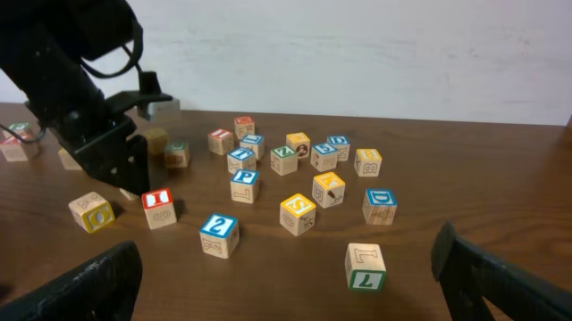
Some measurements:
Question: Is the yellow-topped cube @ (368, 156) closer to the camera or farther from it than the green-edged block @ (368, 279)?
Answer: Farther.

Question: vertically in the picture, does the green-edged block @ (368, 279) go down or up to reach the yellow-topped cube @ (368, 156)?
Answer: Up.

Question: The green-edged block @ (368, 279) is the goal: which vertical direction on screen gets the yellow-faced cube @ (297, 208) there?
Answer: Down.

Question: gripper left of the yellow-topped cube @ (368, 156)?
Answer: Yes.

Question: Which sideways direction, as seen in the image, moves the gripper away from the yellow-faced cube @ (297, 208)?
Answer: Left.

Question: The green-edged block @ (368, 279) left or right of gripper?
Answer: Right.

